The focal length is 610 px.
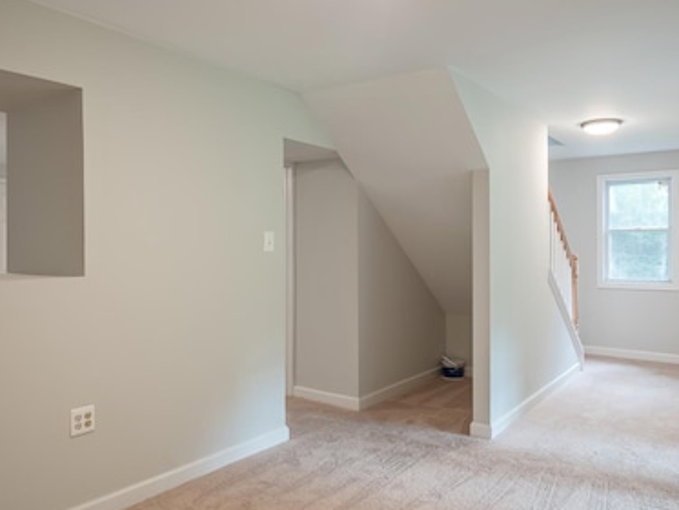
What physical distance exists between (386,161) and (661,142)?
3.31 m

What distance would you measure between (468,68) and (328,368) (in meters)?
2.60

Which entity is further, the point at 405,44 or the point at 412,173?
the point at 412,173

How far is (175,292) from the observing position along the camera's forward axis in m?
3.26

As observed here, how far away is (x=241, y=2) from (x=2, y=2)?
3.17 feet

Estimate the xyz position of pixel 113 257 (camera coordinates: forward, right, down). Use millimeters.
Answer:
(2959, -1081, 13)

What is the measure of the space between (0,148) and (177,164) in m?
3.64

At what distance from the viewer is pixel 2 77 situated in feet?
8.65

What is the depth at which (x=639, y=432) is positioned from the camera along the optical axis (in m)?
4.14

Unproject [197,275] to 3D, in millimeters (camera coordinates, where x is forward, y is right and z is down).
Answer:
(3377, -776, 115)

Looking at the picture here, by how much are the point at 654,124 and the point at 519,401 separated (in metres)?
2.61

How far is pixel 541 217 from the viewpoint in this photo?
5.14 meters

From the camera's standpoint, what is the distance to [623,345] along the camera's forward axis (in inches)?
271

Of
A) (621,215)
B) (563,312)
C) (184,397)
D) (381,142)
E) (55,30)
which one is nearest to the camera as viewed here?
(55,30)

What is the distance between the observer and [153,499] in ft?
10.1

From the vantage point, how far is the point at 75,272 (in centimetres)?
288

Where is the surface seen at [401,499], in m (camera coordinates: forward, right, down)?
(3.05, 0.31, 1.22)

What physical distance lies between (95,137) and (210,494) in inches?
72.3

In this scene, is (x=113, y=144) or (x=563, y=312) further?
(x=563, y=312)

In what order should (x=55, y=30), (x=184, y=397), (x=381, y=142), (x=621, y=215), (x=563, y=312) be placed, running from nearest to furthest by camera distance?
1. (x=55, y=30)
2. (x=184, y=397)
3. (x=381, y=142)
4. (x=563, y=312)
5. (x=621, y=215)

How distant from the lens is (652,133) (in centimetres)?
554

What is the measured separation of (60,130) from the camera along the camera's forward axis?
294cm

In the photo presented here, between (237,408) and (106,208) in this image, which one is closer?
(106,208)
